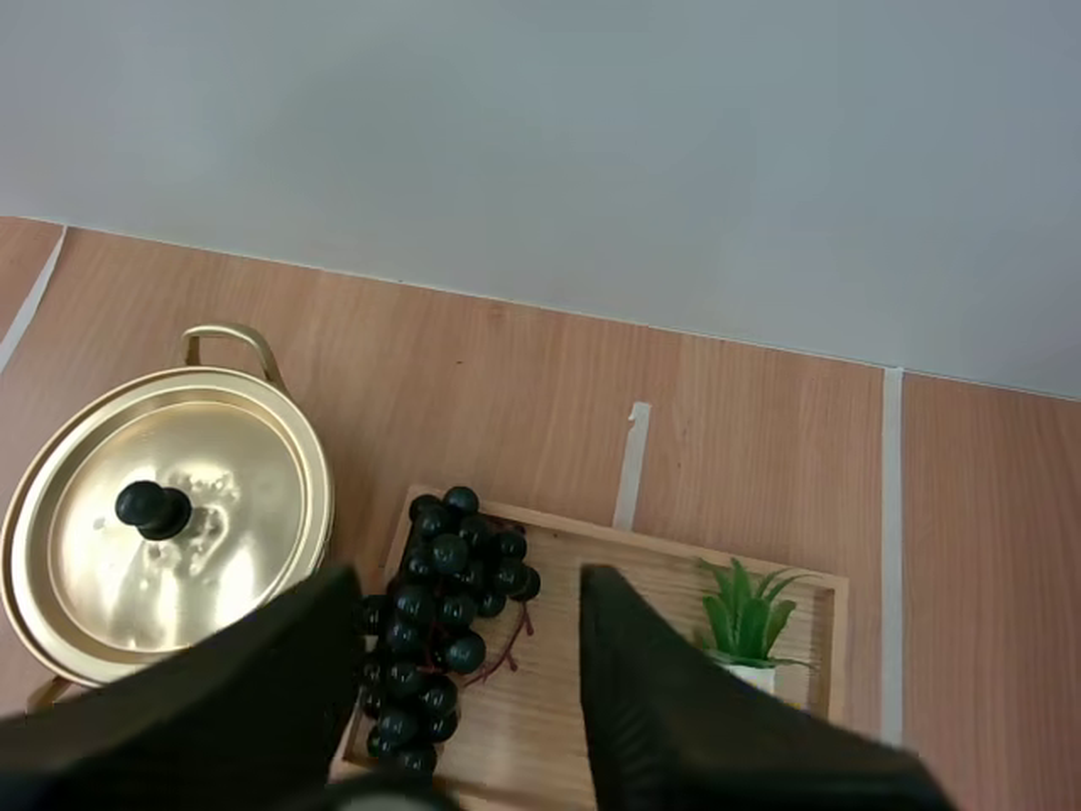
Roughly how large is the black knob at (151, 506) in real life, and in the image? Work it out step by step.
Physical span: about 3.4 cm
Endpoints: (125, 488), (182, 527)
Span in pixels = sqrt((182 - 125)^2 + (527 - 488)^2) = 69 px
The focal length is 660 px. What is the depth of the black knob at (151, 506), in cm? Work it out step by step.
Distance = focal length * physical span / span in pixels = 660 * 3.4 / 69 = 32.5 cm
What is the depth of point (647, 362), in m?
0.455
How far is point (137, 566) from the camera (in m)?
0.333
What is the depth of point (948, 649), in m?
0.380
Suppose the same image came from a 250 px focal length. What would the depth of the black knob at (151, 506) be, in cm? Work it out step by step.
Distance = focal length * physical span / span in pixels = 250 * 3.4 / 69 = 12.3 cm
